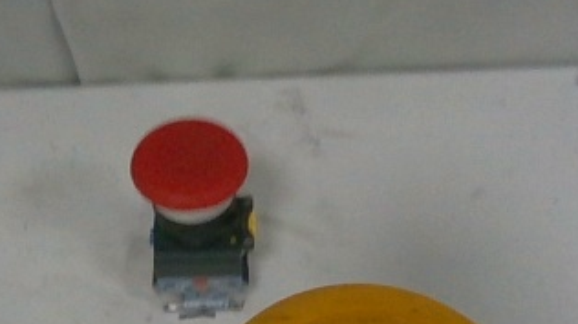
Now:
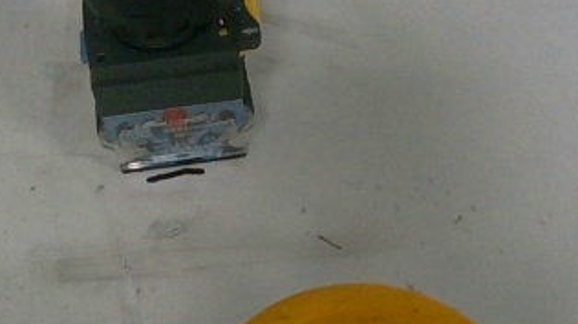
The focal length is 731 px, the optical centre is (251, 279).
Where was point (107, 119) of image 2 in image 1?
[159, 280]
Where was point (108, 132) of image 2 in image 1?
[159, 287]
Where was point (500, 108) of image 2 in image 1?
hidden
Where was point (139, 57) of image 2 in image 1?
[183, 250]
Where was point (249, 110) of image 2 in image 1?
[246, 283]
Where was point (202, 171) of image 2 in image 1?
[213, 315]
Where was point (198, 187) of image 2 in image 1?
out of view
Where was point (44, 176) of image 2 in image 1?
[116, 307]
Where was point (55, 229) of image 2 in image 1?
out of view
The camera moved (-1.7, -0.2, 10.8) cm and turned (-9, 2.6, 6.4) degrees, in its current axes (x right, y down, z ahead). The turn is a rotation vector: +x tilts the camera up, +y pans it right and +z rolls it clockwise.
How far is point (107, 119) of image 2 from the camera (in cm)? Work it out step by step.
Same point in image 1: (159, 280)
Lens distortion: small
Without the rotation = (159, 280) rotated by (9, -2.6, -6.4) degrees = (118, 176)
Parallax in y = 176 − 119 = 57 px
Pixels from centre = 176 − 279 = -103 px
Depth = (focal length × move down − pixels from centre × move ahead) / parallax = (731 × (-0.2) − (-103) × 10.8) / 57 = (-146.2 − (-1112.4)) / 57 = 966.2 / 57 = 17.0 cm
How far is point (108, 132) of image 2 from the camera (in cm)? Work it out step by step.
Same point in image 1: (159, 287)
Lens distortion: small
Without the rotation = (159, 287) rotated by (9, -2.6, -6.4) degrees = (119, 184)
Parallax in y = 184 − 132 = 52 px
Pixels from centre = 184 − 279 = -95 px
Depth = (focal length × move down − pixels from centre × move ahead) / parallax = (731 × (-0.2) − (-95) × 10.8) / 52 = (-146.2 − (-1026)) / 52 = 879.8 / 52 = 16.9 cm
